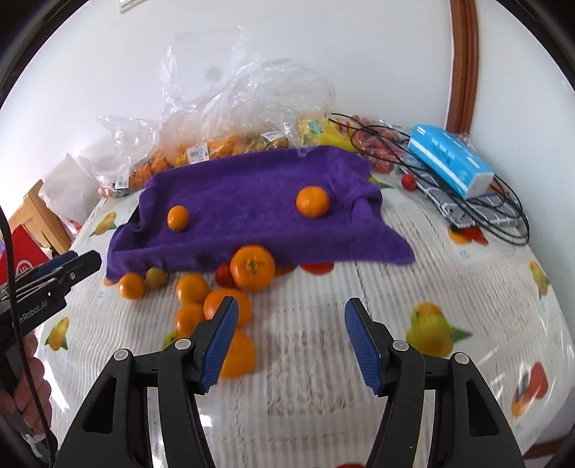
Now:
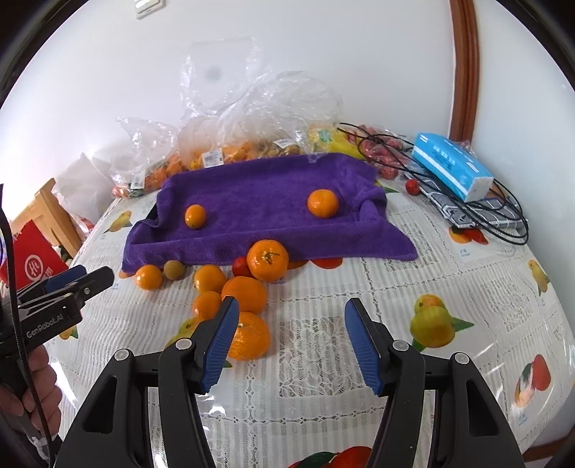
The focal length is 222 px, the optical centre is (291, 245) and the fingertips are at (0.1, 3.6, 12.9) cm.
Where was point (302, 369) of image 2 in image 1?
[290, 386]
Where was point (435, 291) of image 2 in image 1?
[432, 298]
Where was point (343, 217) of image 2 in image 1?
[334, 216]
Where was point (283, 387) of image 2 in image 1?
[271, 406]
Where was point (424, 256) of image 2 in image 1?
[422, 260]
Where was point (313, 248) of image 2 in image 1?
[302, 253]
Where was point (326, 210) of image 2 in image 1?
[315, 209]
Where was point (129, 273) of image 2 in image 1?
[113, 280]
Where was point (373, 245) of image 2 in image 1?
[367, 248]
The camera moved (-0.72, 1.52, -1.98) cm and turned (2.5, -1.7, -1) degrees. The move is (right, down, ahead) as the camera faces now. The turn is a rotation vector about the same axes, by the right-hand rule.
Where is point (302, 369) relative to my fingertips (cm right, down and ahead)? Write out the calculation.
Match in image 1: (290, 386)
Lens distortion: too large to triangulate
Depth by eye ≈ 16.6 cm
Right of the camera ≈ 0.9 cm
Down from the camera ≈ 10.4 cm
From the fingertips = (right, down, depth) - fingertips = (0.9, 10.4, 16.6) - (0.1, 3.6, 12.9) = (0.8, 6.8, 3.7) cm
Would the fingertips close on that exact spot? no
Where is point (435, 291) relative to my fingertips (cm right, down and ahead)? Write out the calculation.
Match in image 1: (432, 298)
Lens distortion: too large to triangulate
Depth by eye ≈ 20.4 cm
Right of the camera ≈ 15.8 cm
Down from the camera ≈ 5.1 cm
From the fingertips = (right, down, depth) - fingertips = (15.8, 5.1, 20.4) - (0.1, 3.6, 12.9) = (15.7, 1.5, 7.5) cm
Would the fingertips close on that exact spot? no
